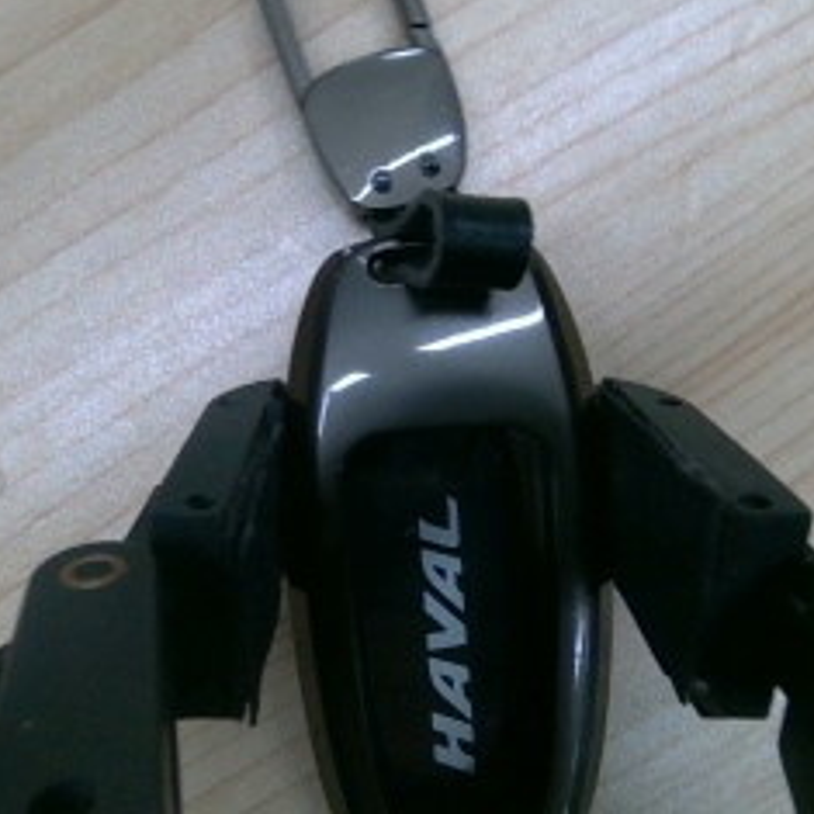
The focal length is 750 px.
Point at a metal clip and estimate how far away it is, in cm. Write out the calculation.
Position in the image: (382, 105)
Edges: (303, 107), (441, 53)
Span in pixels = sqrt((441 - 303)**2 + (107 - 53)**2) = 148 px
Physical span ~ 2.1 cm
Depth = focal length * physical span / span in pixels = 750 * 2.1 / 148 = 10.6 cm
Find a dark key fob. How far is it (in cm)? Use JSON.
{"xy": [448, 607], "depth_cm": 8.5}
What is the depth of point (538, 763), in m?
0.085
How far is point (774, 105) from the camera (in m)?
0.107
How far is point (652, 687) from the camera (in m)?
0.109
